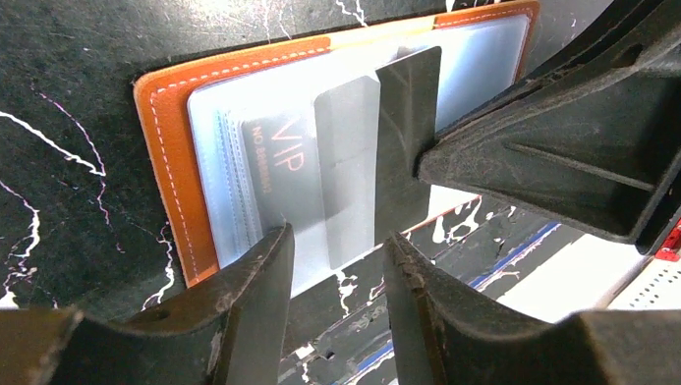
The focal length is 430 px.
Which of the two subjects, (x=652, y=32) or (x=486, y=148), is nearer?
(x=652, y=32)

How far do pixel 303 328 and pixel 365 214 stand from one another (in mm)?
80

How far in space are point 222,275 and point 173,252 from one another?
0.052 metres

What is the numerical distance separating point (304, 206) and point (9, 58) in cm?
9.0

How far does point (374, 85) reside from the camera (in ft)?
0.458

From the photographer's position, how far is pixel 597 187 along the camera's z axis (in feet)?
0.512

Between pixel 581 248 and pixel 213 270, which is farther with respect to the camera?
pixel 581 248

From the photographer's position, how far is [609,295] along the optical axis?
70.2 cm

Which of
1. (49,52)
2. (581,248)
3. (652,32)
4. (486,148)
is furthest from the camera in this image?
(581,248)

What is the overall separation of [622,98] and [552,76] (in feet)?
0.075

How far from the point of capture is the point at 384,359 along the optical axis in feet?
0.981

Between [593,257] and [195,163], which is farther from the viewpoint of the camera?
[593,257]

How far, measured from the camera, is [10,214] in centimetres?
10.6

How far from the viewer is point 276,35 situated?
4.71 inches

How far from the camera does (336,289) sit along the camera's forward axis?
213 mm

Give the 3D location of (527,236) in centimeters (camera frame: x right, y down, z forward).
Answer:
(14.6, 3.4, 33.2)

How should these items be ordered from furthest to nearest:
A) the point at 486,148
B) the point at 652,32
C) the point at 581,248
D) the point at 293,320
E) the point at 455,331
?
the point at 581,248 > the point at 293,320 > the point at 486,148 > the point at 652,32 > the point at 455,331

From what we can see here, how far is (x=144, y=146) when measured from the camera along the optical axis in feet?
0.380

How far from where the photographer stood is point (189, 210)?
5.02 inches

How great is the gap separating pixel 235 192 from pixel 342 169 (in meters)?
0.040

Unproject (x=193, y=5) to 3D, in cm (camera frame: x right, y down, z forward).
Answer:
(-3.6, -4.6, 10.3)

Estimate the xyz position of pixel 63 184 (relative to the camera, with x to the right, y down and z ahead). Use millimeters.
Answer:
(-72, -2, 109)

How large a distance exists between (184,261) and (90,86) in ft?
0.201
